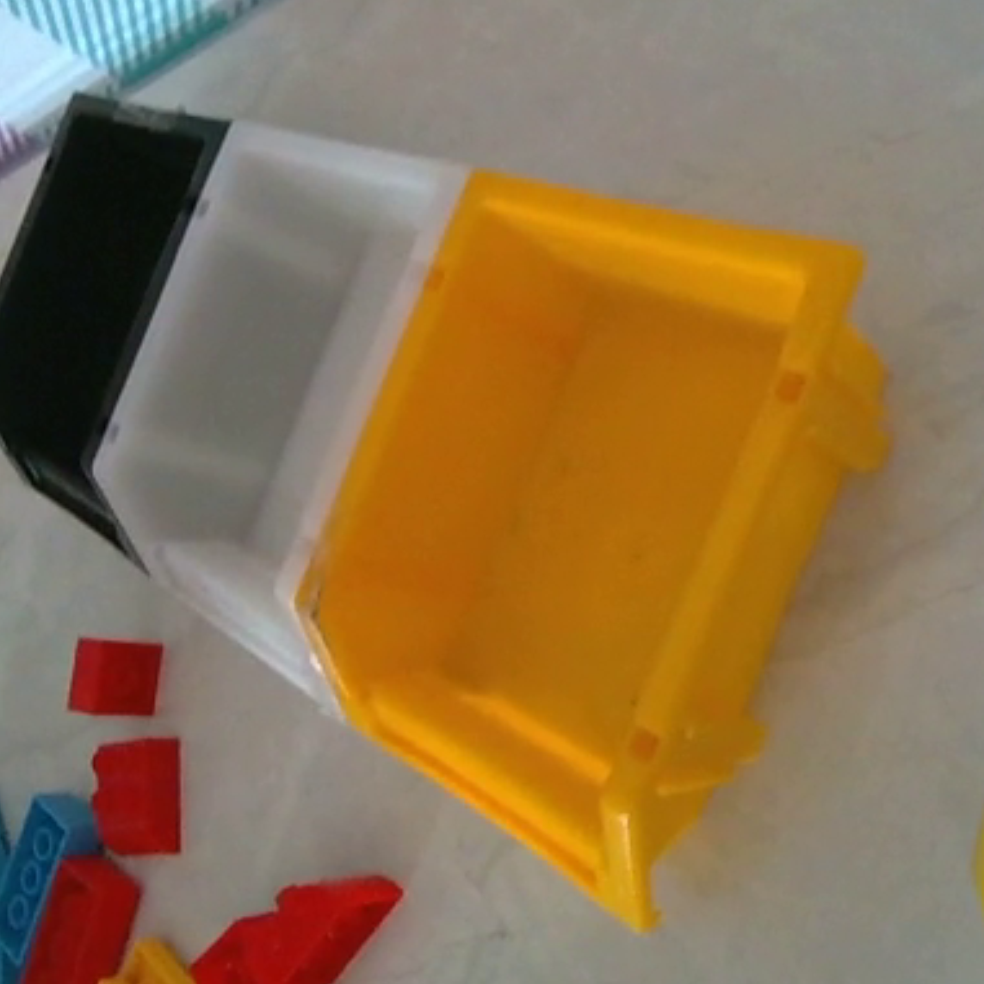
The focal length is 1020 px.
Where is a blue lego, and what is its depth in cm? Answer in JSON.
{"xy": [60, 827], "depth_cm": 43.7}
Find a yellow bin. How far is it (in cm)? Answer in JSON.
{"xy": [628, 406], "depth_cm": 33.9}
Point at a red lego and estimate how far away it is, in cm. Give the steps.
Location: (117, 672)
Endpoints: (74, 673), (156, 683)
Span in the image = √((156 - 74)² + (683 - 673)²) = 83 px
Actual span ≈ 3.5 cm
Depth = focal length · actual span / span in the image = 1020 · 3.5 / 83 = 43.0 cm
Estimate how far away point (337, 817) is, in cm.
37.7
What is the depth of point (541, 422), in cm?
35.4
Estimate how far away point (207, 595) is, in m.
0.383
